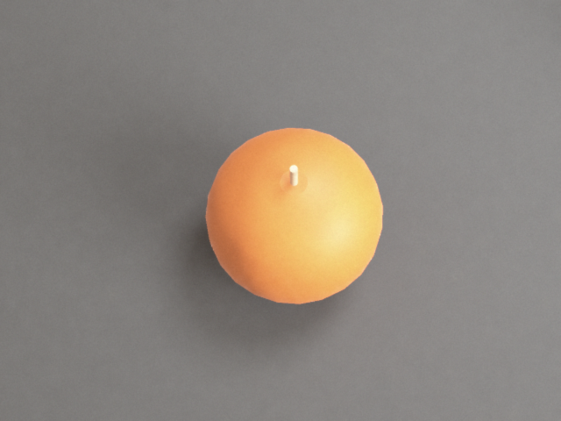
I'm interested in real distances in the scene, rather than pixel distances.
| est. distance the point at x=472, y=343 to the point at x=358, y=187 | 7.9 cm |
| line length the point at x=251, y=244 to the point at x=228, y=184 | 2.2 cm |
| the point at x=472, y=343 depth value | 29.3 cm |
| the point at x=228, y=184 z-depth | 26.4 cm |
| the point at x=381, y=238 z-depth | 31.0 cm |
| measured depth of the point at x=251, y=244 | 25.7 cm |
